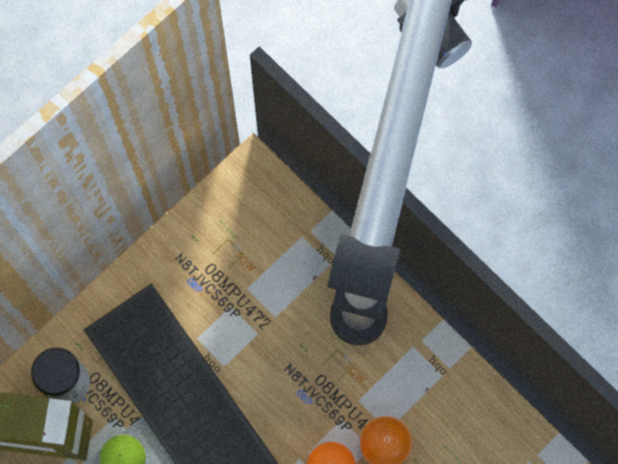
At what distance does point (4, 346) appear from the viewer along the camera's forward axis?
2436 millimetres

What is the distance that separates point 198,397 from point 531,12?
1439mm

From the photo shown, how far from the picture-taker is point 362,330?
227.1cm

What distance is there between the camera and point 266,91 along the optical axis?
2.188 m

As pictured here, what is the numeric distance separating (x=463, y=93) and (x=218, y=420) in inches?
49.11

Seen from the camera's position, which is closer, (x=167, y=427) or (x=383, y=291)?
(x=383, y=291)

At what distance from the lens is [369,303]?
6.594ft

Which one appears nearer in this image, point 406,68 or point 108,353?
point 406,68

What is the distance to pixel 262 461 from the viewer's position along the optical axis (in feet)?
7.332

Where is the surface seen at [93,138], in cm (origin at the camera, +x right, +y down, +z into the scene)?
(-30.0, -13.0, 202.2)

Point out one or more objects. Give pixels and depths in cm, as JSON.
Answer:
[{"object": "keyboard", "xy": [174, 385], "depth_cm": 226.5}]

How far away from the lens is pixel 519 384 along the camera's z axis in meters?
2.312

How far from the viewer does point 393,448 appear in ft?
7.178

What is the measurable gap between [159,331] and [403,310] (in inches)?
15.24

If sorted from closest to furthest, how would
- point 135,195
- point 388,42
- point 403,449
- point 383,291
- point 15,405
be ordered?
point 383,291 < point 15,405 < point 403,449 < point 135,195 < point 388,42

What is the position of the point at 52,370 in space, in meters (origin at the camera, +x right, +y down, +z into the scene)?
(-0.384, 0.208, 2.178)

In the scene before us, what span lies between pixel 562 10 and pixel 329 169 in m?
1.240

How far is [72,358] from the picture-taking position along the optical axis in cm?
218.3
